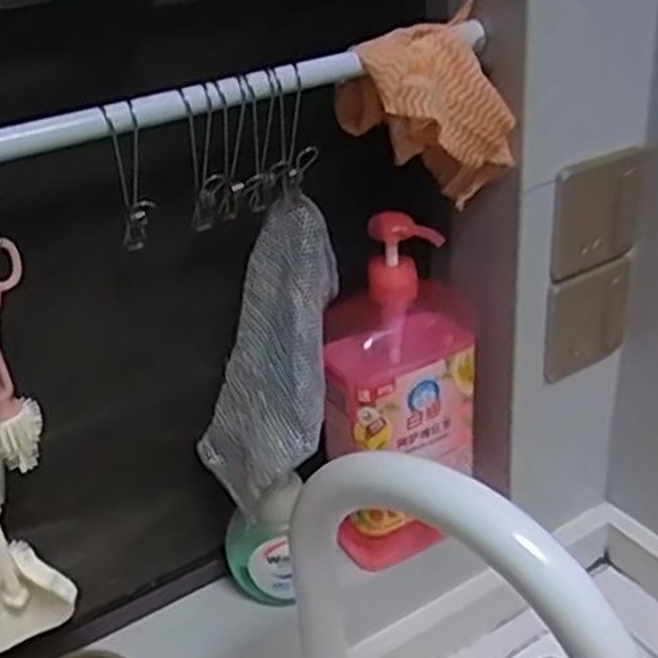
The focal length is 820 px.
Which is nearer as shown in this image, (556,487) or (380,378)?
(380,378)

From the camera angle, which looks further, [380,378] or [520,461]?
[520,461]

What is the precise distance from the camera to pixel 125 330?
0.573 metres

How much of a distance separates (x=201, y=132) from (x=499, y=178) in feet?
0.744

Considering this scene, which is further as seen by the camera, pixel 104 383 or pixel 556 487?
pixel 556 487

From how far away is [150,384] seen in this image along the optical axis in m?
0.595

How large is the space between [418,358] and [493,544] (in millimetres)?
274

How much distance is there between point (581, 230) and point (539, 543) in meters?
0.333

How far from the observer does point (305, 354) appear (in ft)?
1.807

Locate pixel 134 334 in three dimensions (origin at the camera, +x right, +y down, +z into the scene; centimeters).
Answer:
(-13.7, 0.4, 57.6)

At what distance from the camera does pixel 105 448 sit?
0.598m

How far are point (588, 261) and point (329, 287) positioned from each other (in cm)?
20.7

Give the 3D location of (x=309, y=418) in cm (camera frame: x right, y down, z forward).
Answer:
(-1.4, 6.0, 55.7)

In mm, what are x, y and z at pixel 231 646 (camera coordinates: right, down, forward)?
(-77, 253, 652)

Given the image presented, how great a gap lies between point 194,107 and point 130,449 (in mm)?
269

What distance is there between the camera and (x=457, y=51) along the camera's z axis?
1.730 ft

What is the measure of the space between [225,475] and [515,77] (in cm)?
34.4

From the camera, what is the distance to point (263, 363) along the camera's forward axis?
1.868ft

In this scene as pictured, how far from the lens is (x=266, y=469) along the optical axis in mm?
567

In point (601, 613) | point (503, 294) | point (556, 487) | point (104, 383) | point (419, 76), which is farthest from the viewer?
point (556, 487)

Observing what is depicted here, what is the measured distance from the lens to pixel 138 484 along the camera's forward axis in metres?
0.616

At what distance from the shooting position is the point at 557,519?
0.921 metres

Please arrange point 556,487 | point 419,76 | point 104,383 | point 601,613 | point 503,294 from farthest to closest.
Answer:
1. point 556,487
2. point 503,294
3. point 104,383
4. point 419,76
5. point 601,613
